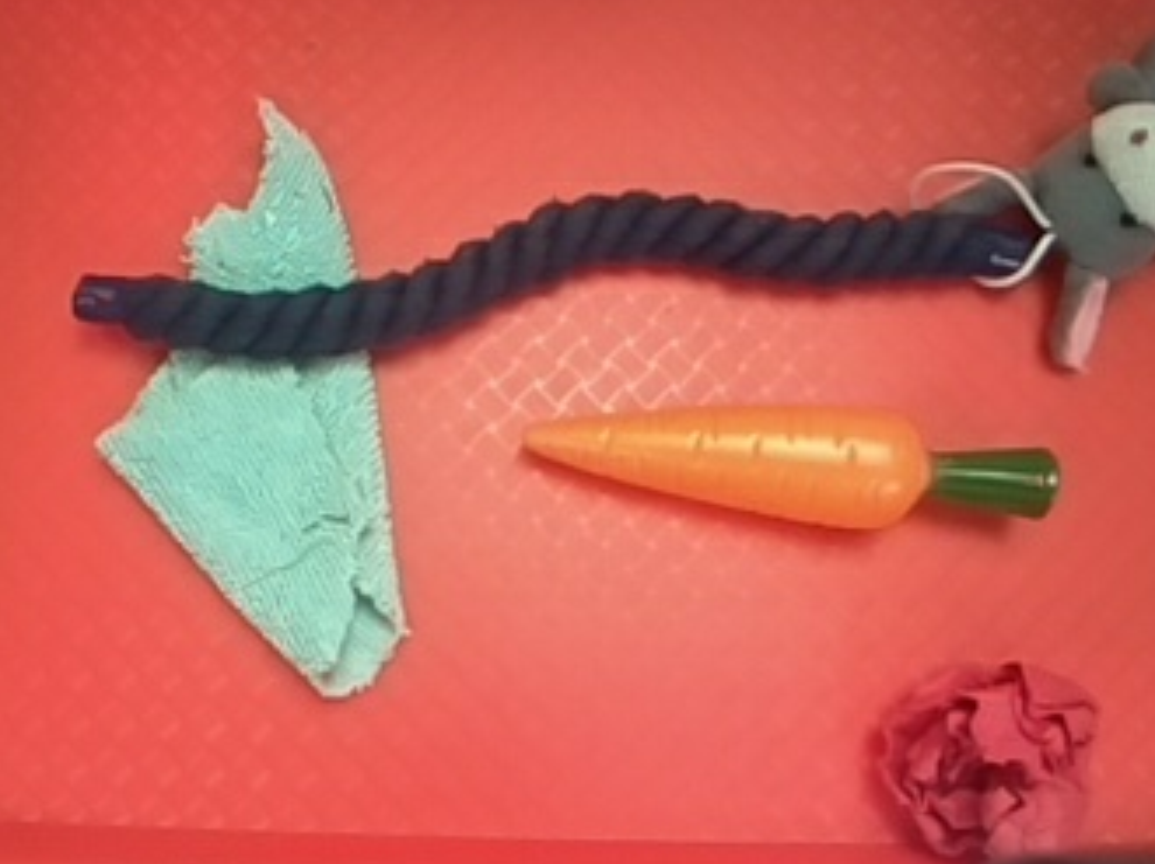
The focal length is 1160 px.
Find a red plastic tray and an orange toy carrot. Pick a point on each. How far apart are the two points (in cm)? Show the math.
Red plastic tray: pixel (509, 760), depth ≈ 28.6 cm
Orange toy carrot: pixel (768, 463), depth ≈ 27.6 cm
Difference across the image ≈ 9.6 cm
Depth difference = 28.6 - 27.6 = 1.0 cm
Total distance = √(difference across the image² + depth difference²) = √(9.6² + 1.0²) = 9.7 cm
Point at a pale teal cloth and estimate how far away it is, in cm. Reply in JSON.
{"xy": [278, 456], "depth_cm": 28.7}
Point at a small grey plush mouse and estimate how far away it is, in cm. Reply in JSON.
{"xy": [1153, 173], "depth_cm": 26.8}
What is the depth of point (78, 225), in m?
0.296
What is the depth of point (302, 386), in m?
0.288
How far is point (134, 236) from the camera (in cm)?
29.7
